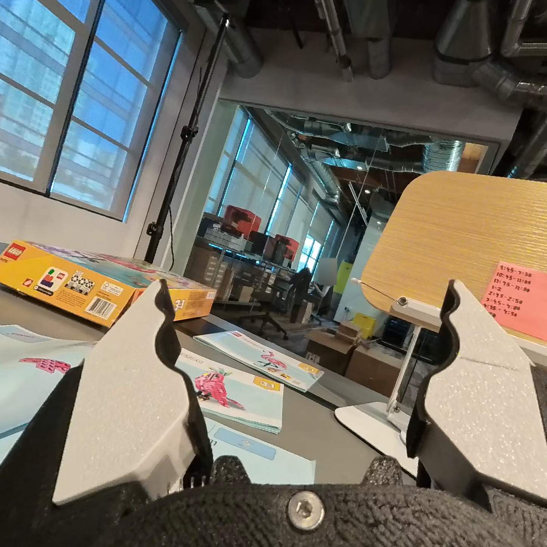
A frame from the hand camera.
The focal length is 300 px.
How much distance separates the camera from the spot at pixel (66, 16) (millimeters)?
2760 mm
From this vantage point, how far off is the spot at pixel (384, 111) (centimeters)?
280.1 cm
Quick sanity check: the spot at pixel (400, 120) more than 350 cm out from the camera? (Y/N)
N
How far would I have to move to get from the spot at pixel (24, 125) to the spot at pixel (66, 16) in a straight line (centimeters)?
90.4 cm
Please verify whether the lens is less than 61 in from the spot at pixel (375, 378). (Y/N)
N
